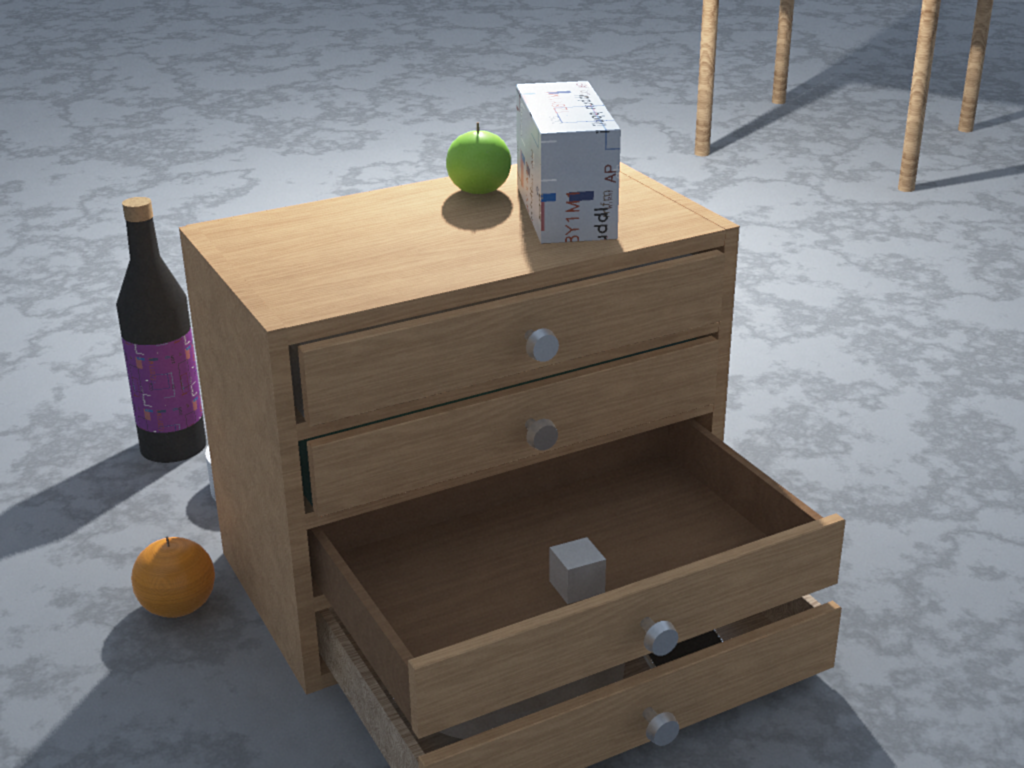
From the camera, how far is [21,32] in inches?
131.86

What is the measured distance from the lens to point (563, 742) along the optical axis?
3.452 feet

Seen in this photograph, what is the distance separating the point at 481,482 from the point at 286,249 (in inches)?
10.93

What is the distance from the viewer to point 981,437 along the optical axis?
1.561 m

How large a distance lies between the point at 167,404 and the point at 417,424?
0.499 m

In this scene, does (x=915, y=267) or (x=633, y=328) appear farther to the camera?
(x=915, y=267)

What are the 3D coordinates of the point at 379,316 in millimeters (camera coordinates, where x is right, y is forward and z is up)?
(-104, 1055, 53)

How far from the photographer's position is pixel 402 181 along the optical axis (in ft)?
7.725

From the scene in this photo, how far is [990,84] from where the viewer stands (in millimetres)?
2853

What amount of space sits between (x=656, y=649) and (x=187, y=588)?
46.6 centimetres

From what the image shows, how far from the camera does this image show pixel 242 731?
44.97 inches

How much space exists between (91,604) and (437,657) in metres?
0.486

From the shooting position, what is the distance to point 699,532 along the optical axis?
3.989 feet

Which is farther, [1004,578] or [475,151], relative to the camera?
[1004,578]

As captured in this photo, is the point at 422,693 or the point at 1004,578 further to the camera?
the point at 1004,578

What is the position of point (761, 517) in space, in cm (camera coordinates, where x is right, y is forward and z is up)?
(22.5, 121.1, -12.1)

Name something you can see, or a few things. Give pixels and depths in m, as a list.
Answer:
- block [577,570]: 1.113 m

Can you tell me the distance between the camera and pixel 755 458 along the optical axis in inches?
60.03
